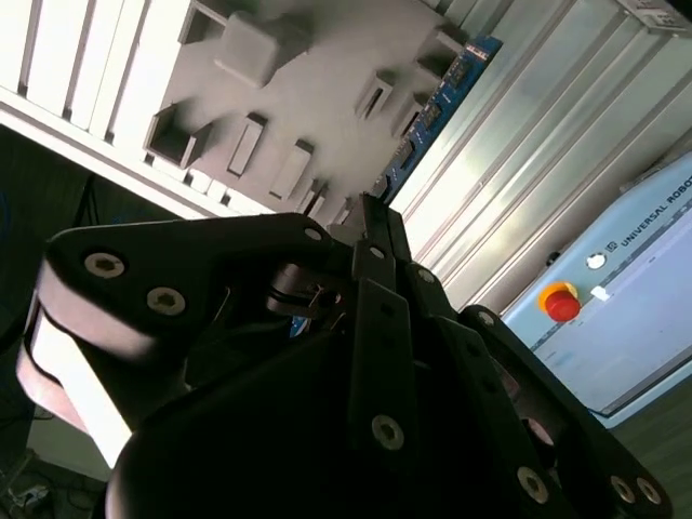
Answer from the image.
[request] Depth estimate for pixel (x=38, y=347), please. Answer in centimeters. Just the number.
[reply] 8.3
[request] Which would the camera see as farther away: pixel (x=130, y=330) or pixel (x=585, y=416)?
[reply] pixel (x=585, y=416)
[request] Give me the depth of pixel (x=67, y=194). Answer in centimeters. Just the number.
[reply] 135.4
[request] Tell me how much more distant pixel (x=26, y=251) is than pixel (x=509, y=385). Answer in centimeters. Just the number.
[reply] 137.1
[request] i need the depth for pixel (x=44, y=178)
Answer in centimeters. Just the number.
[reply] 133.2
